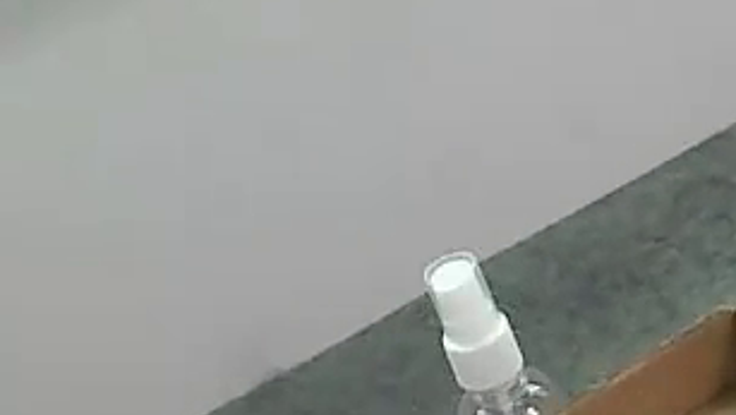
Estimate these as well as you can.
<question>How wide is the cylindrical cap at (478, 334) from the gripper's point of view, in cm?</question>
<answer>2</answer>
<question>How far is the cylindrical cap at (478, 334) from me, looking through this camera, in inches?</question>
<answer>13</answer>
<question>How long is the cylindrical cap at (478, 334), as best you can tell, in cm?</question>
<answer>5</answer>
